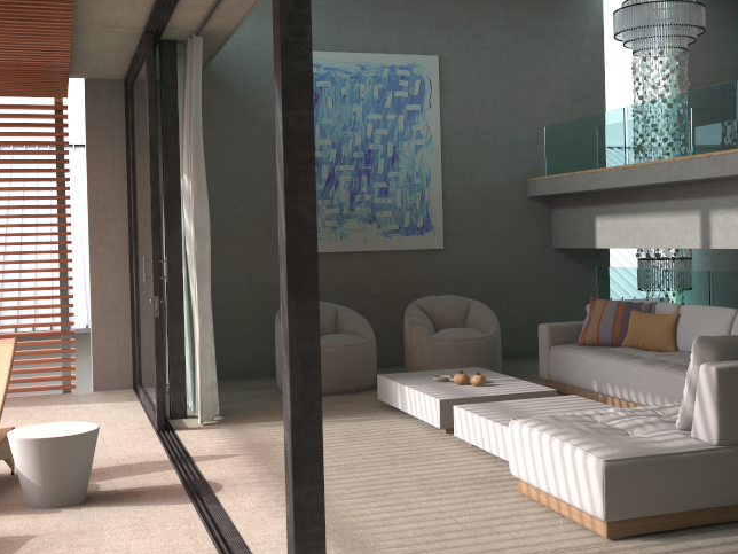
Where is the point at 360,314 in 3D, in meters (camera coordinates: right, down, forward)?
(-0.08, 0.36, 9.63)

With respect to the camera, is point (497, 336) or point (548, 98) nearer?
point (497, 336)

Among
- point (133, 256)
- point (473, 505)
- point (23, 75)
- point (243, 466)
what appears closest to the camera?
point (473, 505)

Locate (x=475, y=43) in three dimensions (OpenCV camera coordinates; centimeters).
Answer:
(114, -252, 1081)

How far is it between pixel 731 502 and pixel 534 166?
6.83 meters

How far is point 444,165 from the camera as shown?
35.3ft

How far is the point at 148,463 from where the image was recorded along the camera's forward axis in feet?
21.4

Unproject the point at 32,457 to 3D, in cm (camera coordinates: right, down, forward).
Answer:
(-176, 94, 544)

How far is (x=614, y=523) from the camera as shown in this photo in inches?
176

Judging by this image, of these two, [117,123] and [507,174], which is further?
[507,174]

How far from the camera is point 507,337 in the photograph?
36.2ft

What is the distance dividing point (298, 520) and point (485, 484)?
79.2 inches

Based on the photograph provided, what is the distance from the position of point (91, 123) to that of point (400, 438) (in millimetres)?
4732

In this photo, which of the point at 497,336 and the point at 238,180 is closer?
the point at 497,336

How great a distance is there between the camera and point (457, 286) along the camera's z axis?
35.5 ft

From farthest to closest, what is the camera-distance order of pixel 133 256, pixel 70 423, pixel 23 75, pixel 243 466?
pixel 133 256 > pixel 23 75 > pixel 243 466 > pixel 70 423

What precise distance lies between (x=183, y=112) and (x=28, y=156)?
10196 mm

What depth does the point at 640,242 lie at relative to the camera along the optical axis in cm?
943

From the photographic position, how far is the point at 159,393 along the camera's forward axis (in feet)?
24.6

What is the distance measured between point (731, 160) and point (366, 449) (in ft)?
11.7

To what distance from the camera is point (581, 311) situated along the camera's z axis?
37.0 ft

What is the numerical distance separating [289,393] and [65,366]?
657 centimetres

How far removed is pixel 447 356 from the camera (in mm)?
9179
